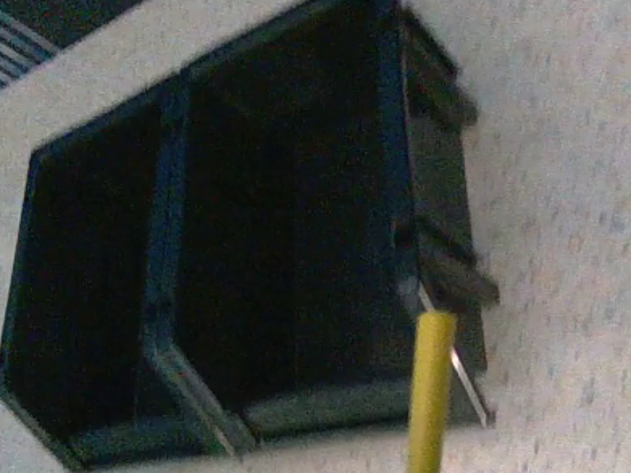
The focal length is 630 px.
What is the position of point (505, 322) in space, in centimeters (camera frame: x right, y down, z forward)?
(7.9, 3.5, 25.4)

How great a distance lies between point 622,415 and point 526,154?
0.395 feet

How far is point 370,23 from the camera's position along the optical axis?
0.896ft

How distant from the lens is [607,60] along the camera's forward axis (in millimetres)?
267

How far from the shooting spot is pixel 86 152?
1.216 ft

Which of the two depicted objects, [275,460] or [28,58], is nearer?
[275,460]

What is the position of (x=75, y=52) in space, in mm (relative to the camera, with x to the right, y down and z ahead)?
(-203, -155, 581)

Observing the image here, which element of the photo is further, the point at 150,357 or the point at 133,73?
the point at 133,73

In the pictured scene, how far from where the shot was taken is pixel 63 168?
385 millimetres

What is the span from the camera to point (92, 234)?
39.2cm

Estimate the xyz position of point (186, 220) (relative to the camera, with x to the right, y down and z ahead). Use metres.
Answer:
(-0.055, -0.006, 0.285)

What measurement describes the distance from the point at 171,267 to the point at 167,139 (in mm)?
67

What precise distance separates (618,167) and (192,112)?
7.49 inches

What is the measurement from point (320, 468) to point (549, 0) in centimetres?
24.4

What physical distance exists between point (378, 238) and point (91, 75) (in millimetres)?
346

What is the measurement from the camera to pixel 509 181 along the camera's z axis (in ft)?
0.908

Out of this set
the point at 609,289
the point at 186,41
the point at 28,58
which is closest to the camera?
the point at 609,289

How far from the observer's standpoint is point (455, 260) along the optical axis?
23.2 centimetres

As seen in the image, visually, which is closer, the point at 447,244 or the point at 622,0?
the point at 447,244

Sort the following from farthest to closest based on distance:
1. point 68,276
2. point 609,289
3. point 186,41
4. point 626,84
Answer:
point 186,41, point 68,276, point 626,84, point 609,289

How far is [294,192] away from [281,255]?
0.127ft

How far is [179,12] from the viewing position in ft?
1.629

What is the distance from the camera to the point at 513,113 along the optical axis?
0.288 metres
